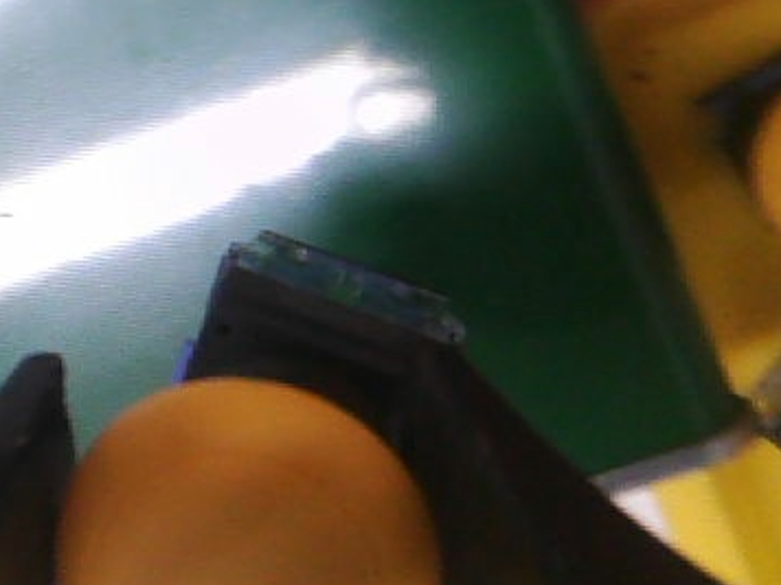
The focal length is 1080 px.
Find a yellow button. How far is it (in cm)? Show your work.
Location: (248, 540)
Opposite edges: (60, 535), (433, 535)
Size in pixels = 433 - 60 = 373 px
Physical size ~ 3.4 cm
Distance from the camera = focal length * physical size / size in pixels = 1080 * 3.4 / 373 = 9.8 cm
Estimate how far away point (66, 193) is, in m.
0.230
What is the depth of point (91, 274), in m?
0.230
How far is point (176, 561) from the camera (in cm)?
9.4
